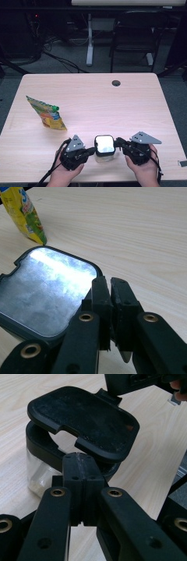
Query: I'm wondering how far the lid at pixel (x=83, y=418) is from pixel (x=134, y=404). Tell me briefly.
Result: Just about 24.5 cm.
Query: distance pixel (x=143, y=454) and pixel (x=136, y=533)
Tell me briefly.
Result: Roughly 22.4 cm in a straight line.
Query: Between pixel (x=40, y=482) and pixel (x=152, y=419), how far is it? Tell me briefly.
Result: They're about 25.2 cm apart.
